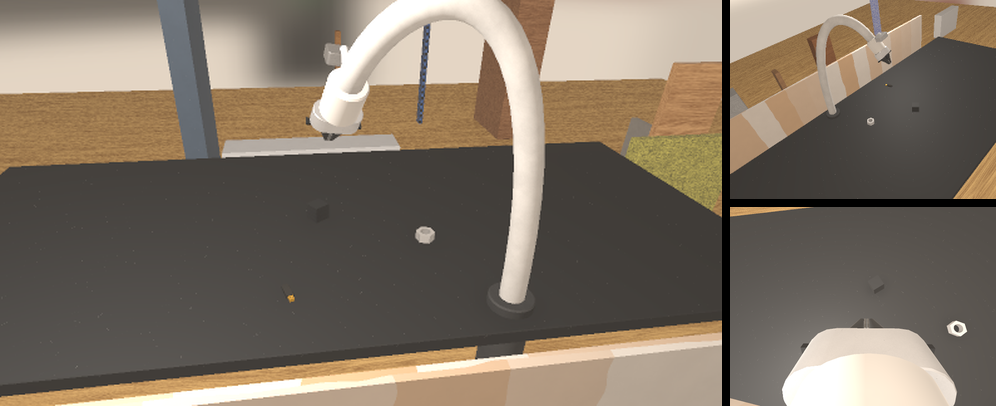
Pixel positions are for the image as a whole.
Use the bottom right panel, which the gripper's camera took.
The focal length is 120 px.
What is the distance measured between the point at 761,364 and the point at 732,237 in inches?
27.44

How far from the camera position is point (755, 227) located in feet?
2.10

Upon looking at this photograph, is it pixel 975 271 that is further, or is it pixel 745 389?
pixel 745 389

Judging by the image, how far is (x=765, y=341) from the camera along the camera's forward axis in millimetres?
472

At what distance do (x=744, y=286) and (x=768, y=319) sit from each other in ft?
0.72

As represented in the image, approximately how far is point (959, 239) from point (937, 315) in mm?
289

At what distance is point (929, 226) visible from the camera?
466 millimetres

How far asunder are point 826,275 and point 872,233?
25.6 cm

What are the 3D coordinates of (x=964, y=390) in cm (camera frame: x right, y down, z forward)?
(27.4, 22.7, 33.4)

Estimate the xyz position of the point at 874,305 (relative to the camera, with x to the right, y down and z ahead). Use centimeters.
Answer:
(3.9, -0.4, 43.1)

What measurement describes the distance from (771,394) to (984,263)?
0.84 metres

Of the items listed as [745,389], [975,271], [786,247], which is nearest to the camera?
[975,271]

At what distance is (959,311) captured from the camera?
0.38 meters

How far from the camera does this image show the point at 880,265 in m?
0.46

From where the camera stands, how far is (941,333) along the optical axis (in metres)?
0.38

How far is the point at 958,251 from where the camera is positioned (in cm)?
42.5

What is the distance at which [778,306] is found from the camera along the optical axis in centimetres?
49.8

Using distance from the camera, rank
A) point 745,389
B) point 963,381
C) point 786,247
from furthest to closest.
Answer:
point 786,247 > point 745,389 > point 963,381

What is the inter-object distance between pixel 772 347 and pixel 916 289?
568mm

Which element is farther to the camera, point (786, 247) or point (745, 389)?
point (786, 247)

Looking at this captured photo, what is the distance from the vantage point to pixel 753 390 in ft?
1.43

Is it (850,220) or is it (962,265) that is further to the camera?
(850,220)

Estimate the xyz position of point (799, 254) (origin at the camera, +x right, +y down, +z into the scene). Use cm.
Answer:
(-28.4, -23.1, 54.4)
